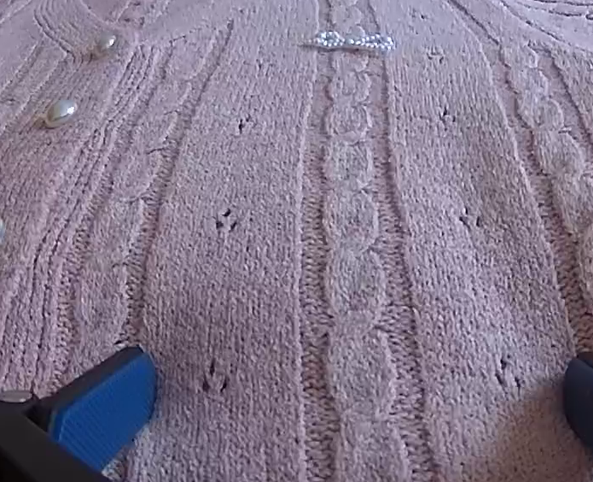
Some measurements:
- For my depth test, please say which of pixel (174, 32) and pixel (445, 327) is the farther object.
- pixel (174, 32)
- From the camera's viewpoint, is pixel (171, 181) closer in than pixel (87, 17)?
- yep
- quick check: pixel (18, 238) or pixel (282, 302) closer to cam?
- pixel (282, 302)
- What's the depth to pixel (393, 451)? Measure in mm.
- 128 millimetres
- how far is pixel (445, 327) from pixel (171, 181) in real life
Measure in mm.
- 101 millimetres
